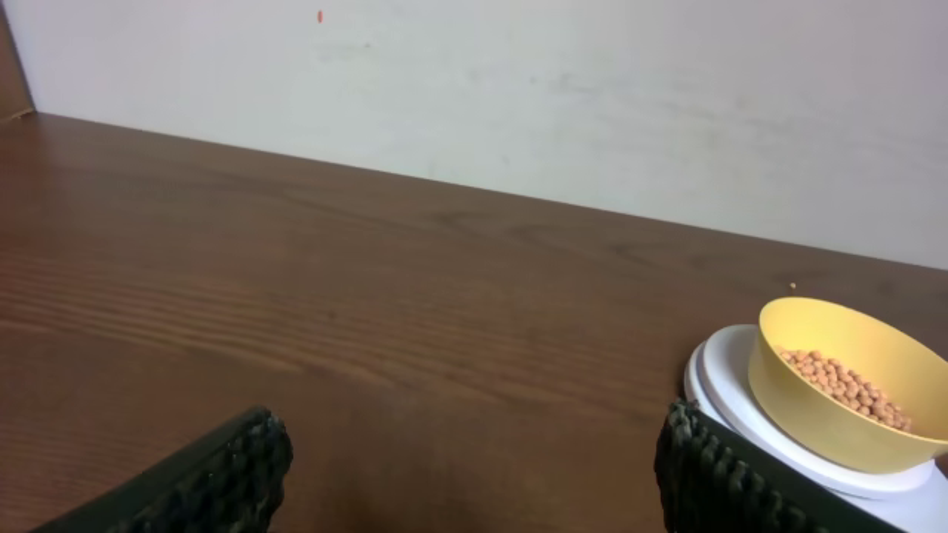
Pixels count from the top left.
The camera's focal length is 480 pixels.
(1) Is the bowl at (845, 388) right of the gripper or left of it?
(A) left (B) right
Solution: (B) right
(2) What's the approach-axis offset to the bowl at (845, 388) from the fingertips?
(A) 17.8 cm (B) 10.8 cm
Solution: (A) 17.8 cm
